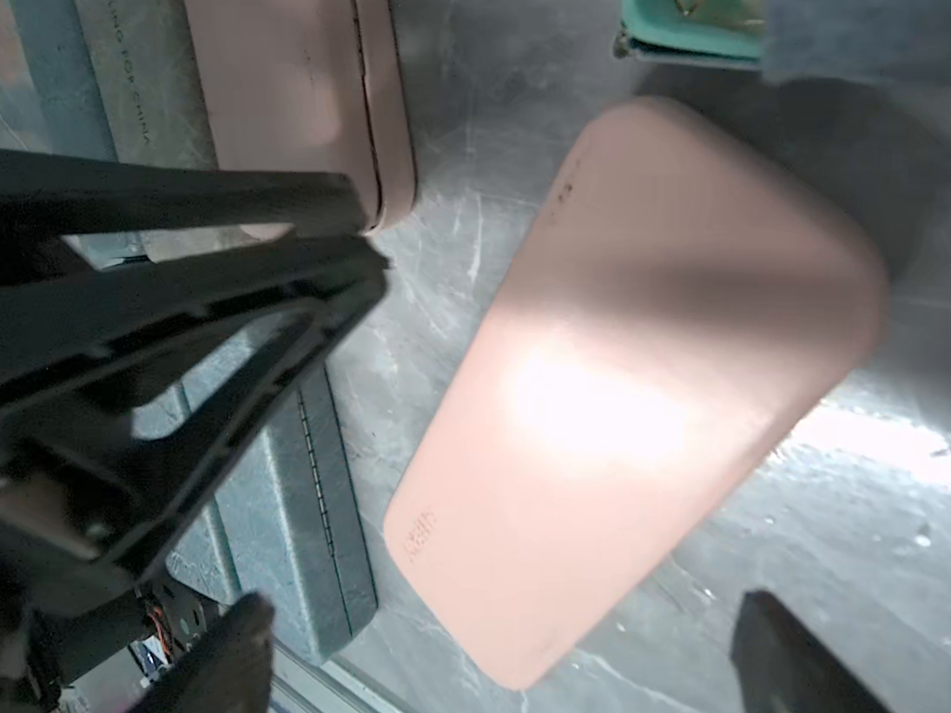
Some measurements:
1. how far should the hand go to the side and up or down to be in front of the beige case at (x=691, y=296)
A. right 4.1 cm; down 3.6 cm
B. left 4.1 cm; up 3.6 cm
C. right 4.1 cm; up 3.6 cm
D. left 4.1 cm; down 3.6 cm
C
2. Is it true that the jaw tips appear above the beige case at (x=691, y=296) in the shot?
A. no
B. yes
A
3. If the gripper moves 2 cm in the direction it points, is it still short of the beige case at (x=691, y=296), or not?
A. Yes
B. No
A
